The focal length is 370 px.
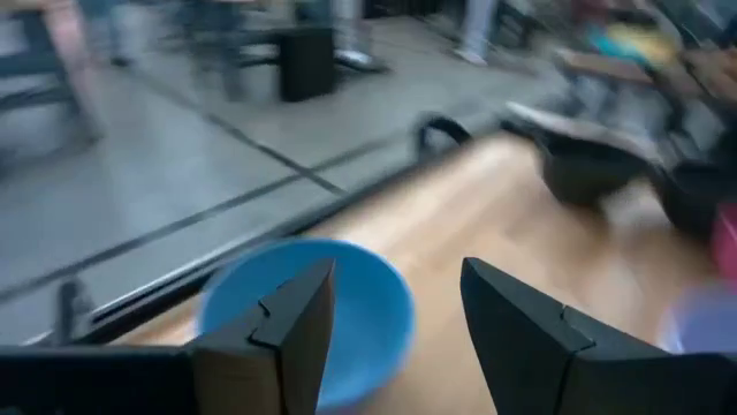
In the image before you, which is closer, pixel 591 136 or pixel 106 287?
pixel 591 136

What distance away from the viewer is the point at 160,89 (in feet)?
11.445

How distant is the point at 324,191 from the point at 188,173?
2.846 feet

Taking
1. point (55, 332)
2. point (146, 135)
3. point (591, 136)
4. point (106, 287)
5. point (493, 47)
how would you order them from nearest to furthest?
point (55, 332), point (591, 136), point (106, 287), point (146, 135), point (493, 47)

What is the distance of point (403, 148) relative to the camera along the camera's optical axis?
2815 mm

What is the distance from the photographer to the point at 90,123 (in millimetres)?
2743

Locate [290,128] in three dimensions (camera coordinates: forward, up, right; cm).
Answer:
(301.9, 66.4, -64.9)

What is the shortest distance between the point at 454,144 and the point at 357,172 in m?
1.809

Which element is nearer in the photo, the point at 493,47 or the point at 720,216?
the point at 720,216

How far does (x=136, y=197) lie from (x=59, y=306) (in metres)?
2.055

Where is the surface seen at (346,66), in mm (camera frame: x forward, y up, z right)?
(4518, 1750, -302)

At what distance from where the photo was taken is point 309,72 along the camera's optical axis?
3.420 m

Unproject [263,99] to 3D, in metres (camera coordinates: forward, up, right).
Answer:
(3.555, 1.059, -1.029)

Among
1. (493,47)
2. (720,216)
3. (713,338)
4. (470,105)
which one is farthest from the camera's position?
(493,47)

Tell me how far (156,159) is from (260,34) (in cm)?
139.2

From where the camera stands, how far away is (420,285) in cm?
38.5

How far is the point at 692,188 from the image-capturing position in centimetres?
45.9

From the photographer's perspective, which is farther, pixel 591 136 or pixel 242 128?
pixel 242 128

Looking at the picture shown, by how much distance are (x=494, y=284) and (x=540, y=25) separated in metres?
5.614

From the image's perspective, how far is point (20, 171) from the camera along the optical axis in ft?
7.245

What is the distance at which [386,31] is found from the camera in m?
5.560

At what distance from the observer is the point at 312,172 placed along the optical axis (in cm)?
240.6

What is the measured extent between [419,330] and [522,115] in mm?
620

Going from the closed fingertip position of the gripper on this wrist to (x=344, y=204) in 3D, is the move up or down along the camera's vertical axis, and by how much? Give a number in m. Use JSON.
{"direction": "up", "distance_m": 0.027}

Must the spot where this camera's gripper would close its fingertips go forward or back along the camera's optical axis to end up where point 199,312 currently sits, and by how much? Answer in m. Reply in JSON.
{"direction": "forward", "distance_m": 0.137}

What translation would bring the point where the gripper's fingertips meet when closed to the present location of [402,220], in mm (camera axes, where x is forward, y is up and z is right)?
(371, 6, 30)

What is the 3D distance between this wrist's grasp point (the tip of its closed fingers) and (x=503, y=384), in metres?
0.039
